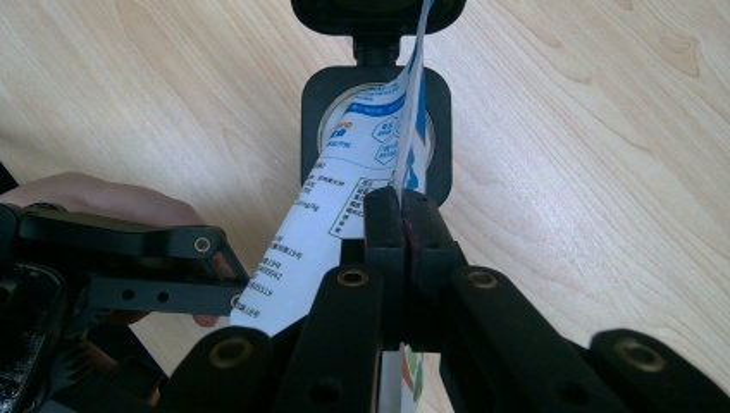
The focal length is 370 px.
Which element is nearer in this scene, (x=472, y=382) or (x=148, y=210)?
(x=472, y=382)

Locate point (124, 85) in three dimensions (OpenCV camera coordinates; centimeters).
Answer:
(-17.1, -8.8, 26.6)

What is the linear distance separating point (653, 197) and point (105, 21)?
0.409 metres

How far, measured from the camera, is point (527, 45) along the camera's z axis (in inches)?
10.36

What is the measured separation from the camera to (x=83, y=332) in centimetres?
11.9

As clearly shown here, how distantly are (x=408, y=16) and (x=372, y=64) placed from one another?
0.031 meters

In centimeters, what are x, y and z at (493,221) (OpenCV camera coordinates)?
(9.0, 0.9, 26.0)

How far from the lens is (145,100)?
0.265m

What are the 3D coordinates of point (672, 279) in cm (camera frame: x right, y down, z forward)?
(21.5, 5.0, 25.8)

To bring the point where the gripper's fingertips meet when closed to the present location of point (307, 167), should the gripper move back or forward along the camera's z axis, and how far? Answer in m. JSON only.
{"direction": "forward", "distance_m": 0.068}

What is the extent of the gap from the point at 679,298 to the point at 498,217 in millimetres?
137

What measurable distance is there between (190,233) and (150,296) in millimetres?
24

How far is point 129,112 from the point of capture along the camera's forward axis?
26.5 cm

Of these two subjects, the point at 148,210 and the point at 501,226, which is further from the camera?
the point at 501,226

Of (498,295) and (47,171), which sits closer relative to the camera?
(498,295)

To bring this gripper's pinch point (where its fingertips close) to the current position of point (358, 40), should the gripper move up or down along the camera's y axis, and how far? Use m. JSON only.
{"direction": "up", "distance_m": 0.088}

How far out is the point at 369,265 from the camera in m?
0.078

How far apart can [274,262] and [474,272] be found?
0.246ft

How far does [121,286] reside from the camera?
0.117 m

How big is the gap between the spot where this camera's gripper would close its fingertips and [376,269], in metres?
0.035

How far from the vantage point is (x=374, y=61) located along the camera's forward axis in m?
0.181

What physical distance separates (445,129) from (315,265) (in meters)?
0.096

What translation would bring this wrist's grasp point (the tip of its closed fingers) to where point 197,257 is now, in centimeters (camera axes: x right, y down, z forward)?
(-6.3, 0.8, 0.9)

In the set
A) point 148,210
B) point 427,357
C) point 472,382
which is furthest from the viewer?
point 427,357

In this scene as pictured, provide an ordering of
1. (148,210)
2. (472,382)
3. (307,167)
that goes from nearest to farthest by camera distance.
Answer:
(472,382) → (148,210) → (307,167)

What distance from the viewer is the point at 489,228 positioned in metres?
0.260

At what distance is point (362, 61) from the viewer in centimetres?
18.2
